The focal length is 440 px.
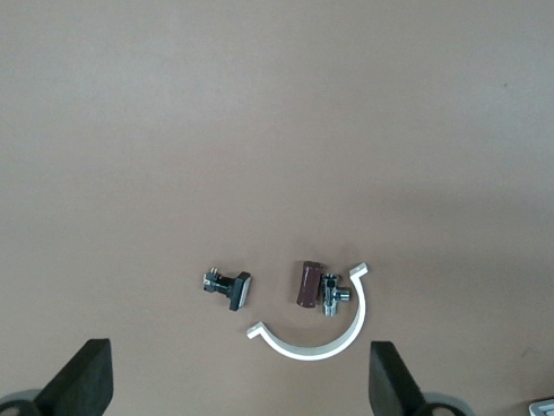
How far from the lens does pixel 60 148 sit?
24.61 inches

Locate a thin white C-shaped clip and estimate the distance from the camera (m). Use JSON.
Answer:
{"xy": [310, 352], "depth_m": 0.650}

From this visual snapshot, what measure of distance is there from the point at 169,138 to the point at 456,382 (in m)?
0.553

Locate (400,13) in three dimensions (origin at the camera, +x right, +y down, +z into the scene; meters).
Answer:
(0.162, -0.255, 0.569)

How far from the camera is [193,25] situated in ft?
1.918

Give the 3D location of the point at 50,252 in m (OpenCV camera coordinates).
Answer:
(-0.344, 0.068, 0.655)

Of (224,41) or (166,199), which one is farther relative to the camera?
(166,199)

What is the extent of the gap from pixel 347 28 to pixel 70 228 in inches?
19.21

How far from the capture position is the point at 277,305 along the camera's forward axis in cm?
65.1

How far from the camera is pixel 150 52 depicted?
594mm

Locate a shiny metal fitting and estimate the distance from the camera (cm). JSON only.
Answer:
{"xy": [330, 295], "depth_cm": 62.4}

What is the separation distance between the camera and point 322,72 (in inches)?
23.14

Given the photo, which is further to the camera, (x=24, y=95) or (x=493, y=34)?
(x=24, y=95)

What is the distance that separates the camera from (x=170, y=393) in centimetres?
68.6

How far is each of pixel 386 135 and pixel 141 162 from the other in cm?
34.5

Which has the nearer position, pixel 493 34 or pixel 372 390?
pixel 372 390

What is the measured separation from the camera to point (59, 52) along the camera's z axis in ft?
1.968

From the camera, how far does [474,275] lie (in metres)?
0.627

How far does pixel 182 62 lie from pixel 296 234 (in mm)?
287
